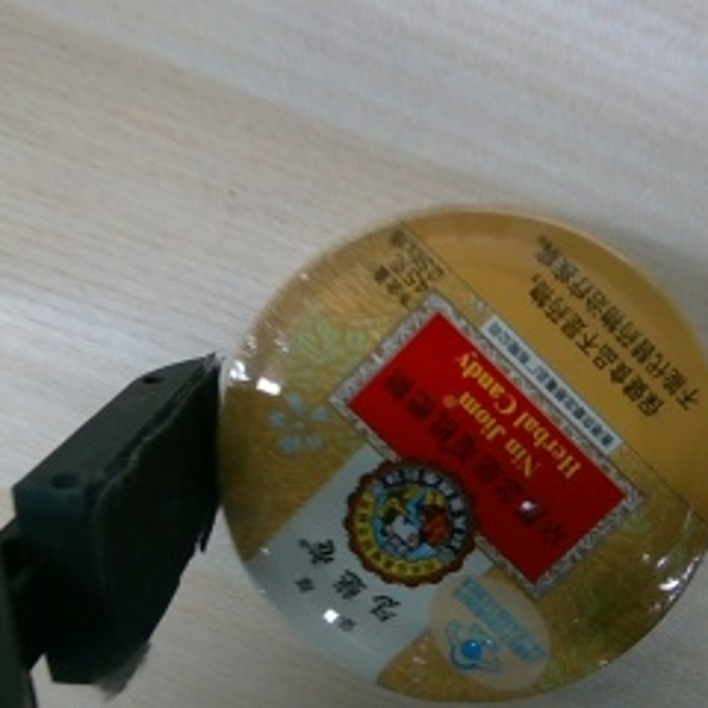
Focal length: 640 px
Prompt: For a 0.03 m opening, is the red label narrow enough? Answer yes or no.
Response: yes

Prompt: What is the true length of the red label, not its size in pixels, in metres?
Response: close to 0.036 m

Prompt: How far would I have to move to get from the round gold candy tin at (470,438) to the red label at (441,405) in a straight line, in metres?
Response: Around 0.006 m.

